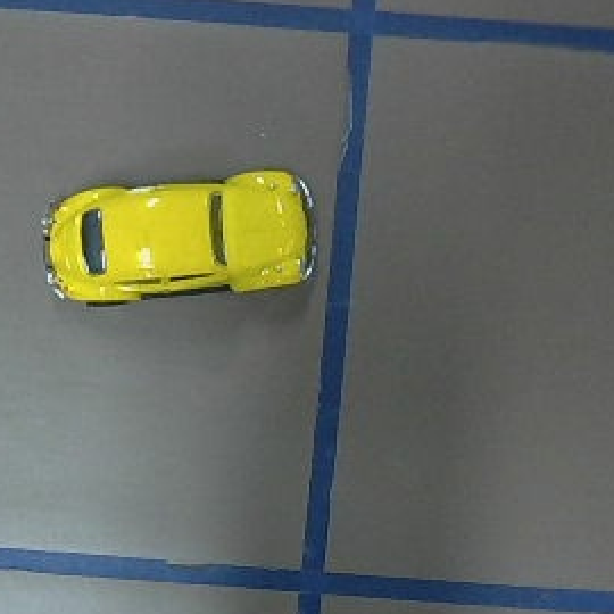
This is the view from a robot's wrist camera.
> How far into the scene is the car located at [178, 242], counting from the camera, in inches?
about 16.7 in
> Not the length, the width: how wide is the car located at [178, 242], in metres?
about 0.044 m
